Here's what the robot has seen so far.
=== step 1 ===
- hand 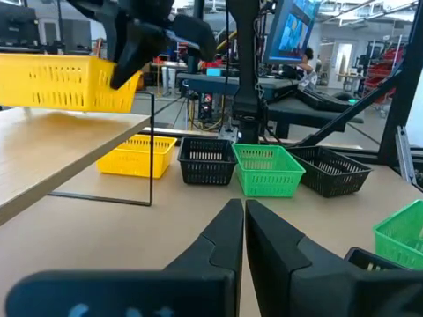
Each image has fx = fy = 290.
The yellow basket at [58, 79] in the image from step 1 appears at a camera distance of 33.4 centimetres.
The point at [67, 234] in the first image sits 40.2 centimetres from the camera.
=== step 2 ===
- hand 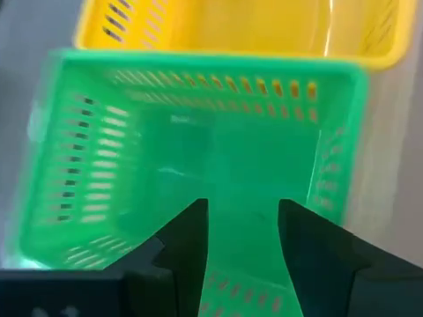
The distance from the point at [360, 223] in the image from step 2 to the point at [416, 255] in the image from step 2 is 5.3 centimetres.
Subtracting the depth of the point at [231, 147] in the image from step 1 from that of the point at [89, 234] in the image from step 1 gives -23.4 centimetres.
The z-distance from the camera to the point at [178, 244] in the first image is 39.9 centimetres.
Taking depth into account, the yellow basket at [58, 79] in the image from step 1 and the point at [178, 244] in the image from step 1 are 25.7 centimetres apart.
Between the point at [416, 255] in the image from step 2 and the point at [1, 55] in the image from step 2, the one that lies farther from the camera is the point at [1, 55] in the image from step 2.
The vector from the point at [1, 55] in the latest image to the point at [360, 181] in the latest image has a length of 243.0 centimetres.
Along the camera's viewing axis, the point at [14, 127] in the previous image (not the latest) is 34.2 centimetres out.
